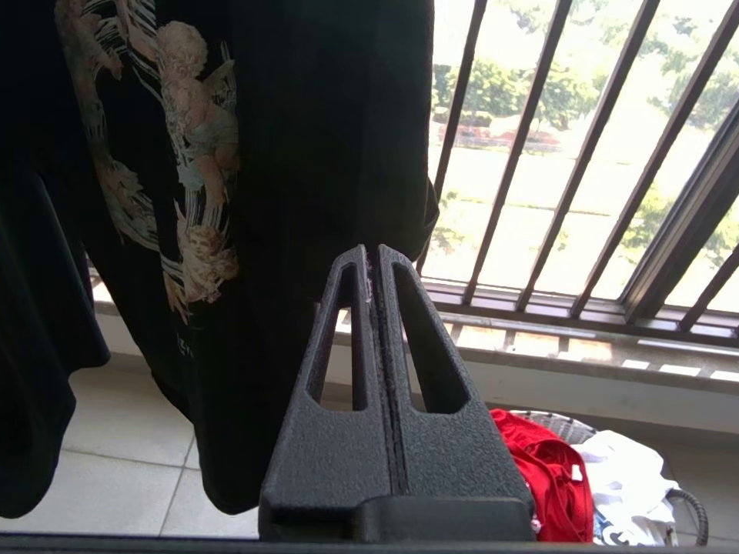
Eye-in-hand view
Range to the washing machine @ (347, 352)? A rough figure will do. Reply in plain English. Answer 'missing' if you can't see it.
missing
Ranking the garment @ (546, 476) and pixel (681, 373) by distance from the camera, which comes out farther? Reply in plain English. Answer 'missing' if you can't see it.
Of the garment @ (546, 476) and pixel (681, 373), the more distant from the viewpoint is pixel (681, 373).
